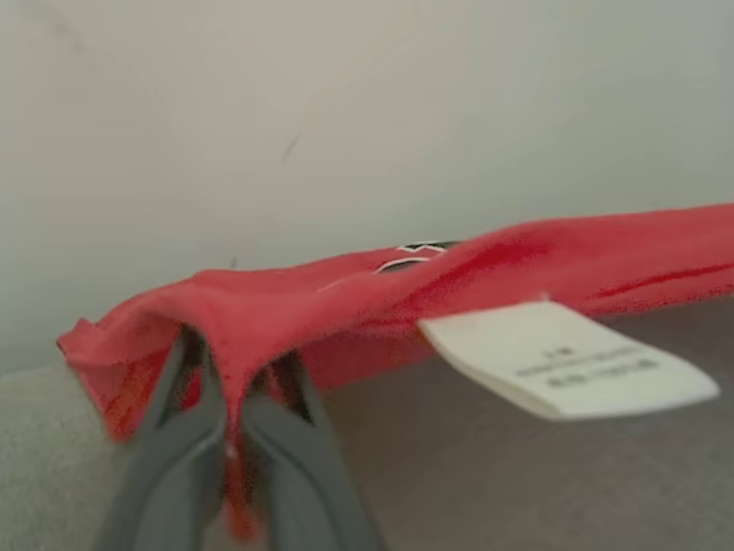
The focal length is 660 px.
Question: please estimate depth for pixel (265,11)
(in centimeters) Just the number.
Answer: 35.7

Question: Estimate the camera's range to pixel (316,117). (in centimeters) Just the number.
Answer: 41.1

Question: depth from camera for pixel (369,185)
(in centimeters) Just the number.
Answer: 46.5

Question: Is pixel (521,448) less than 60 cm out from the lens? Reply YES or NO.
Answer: YES.

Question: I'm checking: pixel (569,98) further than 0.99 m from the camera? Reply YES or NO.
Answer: NO.

